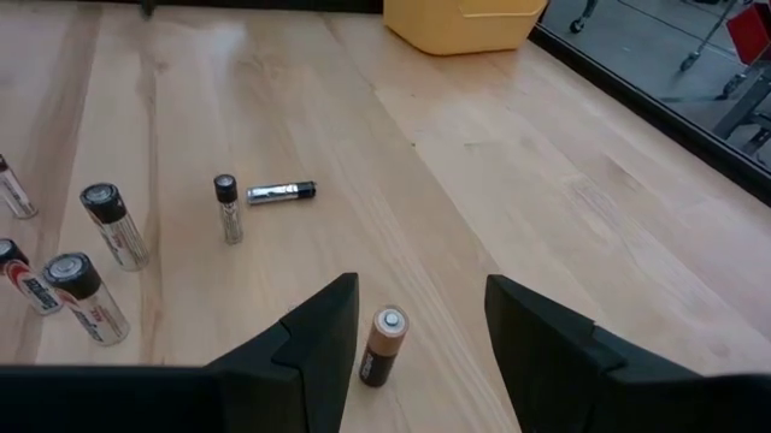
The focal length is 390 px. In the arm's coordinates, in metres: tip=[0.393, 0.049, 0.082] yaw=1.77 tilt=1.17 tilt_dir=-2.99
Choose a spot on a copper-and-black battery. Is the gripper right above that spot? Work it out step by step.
Copper-and-black battery: pixel (389, 328)
Where the gripper would land: (389, 410)
Gap right in the picture ≈ -0.005 m
Gap up in the picture ≈ 0.011 m
Picture right, in the arm's axes = (cos(yaw), sin(yaw)) = (cos(1.77), sin(1.77)) = (-0.198, 0.980)
Picture up, in the arm's axes = (-sin(yaw), cos(yaw)) = (-0.980, -0.198)
Move = gap right × picture right + gap up × picture up = -0.005 × (-0.198, 0.980) + 0.011 × (-0.980, -0.198) = (-0.010, -0.007) m
New position = tip + move = (0.393, 0.049) + (-0.010, -0.007) = (0.383, 0.042) m
Length of the move = √((-0.010)² + (-0.007)²) = 0.012 m
Lined up (within 0.02 m)? 0.012 < 0.02, so yes
